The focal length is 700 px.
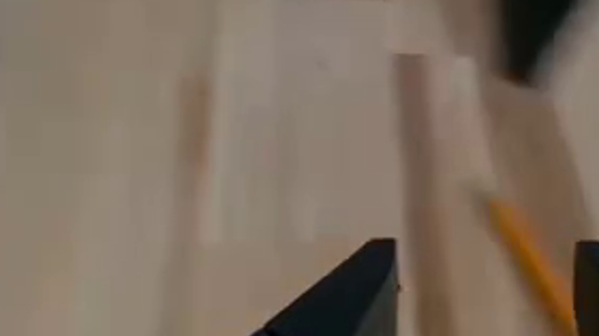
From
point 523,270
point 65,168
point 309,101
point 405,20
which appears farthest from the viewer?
point 405,20

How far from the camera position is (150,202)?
31.0 centimetres

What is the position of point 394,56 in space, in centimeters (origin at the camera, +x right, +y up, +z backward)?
(5.1, 5.9, -36.5)

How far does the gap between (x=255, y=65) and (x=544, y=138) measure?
15.0 centimetres

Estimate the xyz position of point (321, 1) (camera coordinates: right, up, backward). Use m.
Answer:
(0.014, 0.092, -0.387)

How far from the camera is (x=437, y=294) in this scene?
0.287 meters

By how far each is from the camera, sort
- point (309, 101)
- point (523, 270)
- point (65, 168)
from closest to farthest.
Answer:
point (523, 270) → point (65, 168) → point (309, 101)

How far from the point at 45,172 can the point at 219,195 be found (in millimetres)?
73

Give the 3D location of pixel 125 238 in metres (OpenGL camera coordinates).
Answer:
(-0.069, -0.028, -0.301)

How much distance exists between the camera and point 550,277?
0.957 ft

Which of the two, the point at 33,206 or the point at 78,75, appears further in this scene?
the point at 78,75

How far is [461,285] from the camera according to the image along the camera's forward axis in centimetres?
29.0

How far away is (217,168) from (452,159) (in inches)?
4.28

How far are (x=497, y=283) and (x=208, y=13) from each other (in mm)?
204

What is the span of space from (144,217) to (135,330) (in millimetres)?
49

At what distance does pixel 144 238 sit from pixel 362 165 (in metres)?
0.099

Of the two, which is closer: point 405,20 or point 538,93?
point 538,93

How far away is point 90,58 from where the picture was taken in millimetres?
356

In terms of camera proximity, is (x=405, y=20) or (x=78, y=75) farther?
(x=405, y=20)

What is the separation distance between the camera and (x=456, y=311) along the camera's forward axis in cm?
28.3

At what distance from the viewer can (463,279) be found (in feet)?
0.956

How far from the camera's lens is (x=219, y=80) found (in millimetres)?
351

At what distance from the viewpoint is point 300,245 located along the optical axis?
11.80 inches
